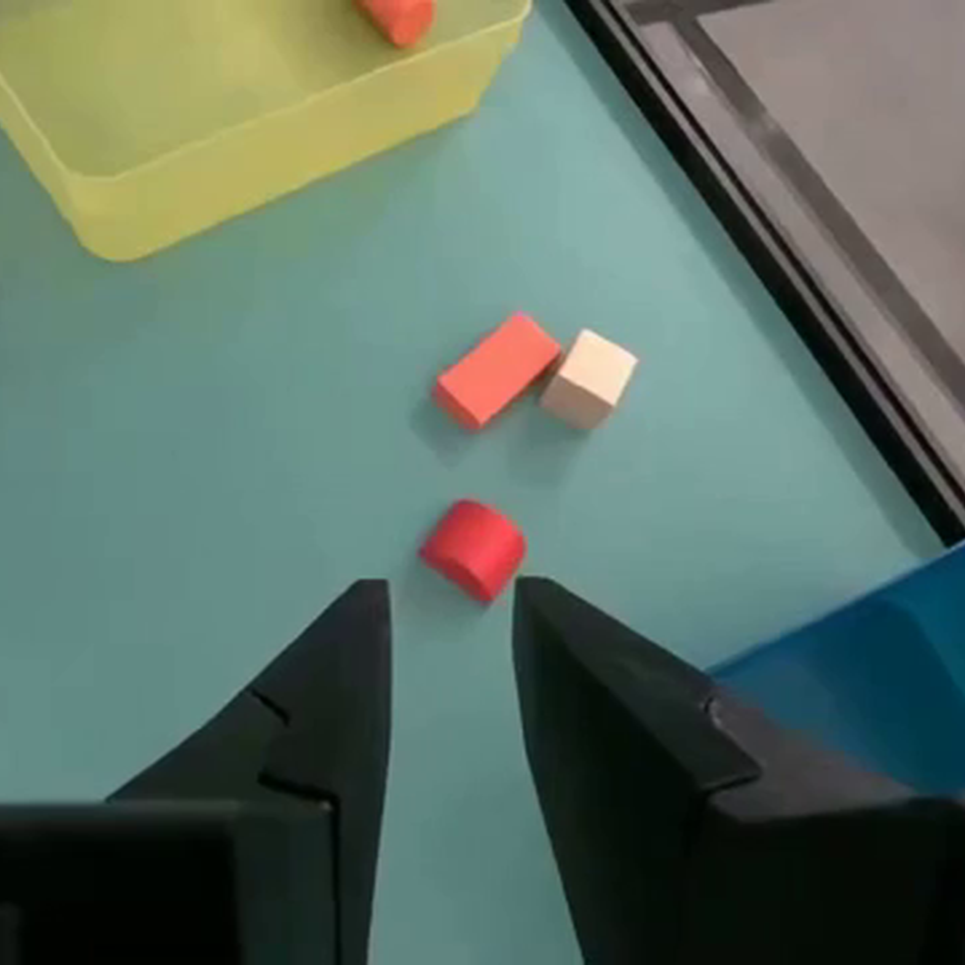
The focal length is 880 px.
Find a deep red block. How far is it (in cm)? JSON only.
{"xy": [475, 548], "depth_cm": 36.5}
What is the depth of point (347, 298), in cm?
42.6
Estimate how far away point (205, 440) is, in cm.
38.3
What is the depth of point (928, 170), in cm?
188.4
